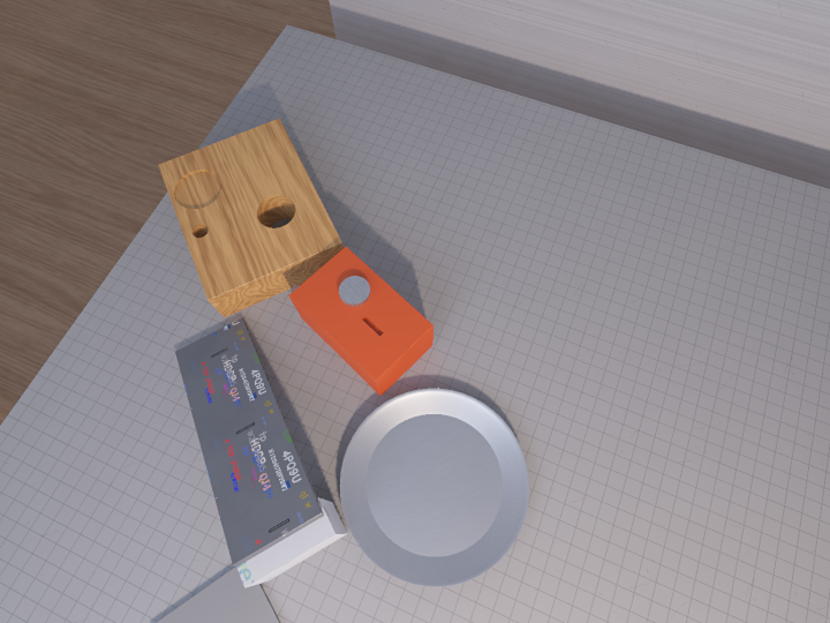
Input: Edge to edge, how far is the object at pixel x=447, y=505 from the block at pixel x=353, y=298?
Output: Roughly 1.1 centimetres.
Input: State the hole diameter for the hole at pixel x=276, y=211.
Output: Roughly 4.2 centimetres.
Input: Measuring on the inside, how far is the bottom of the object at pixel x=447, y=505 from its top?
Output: Roughly 1.0 centimetres.
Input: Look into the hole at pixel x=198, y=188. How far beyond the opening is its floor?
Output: Roughly 0.4 centimetres.
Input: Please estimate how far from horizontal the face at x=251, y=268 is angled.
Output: Roughly 0°.
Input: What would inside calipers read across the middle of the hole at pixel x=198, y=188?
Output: Roughly 5.3 centimetres.
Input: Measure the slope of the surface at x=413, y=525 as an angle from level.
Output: Roughly 0°.
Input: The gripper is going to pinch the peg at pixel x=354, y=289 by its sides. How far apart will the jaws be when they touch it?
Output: Roughly 3.1 centimetres.
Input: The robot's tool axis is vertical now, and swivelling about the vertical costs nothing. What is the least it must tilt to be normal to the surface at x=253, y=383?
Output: Roughly 18°.
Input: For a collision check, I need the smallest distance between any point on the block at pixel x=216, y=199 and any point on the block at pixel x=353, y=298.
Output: Roughly 1.3 centimetres.
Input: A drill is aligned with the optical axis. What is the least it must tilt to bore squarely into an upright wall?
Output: Roughly 67°.
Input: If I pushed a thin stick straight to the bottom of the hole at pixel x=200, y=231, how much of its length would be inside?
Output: Roughly 1.9 centimetres.
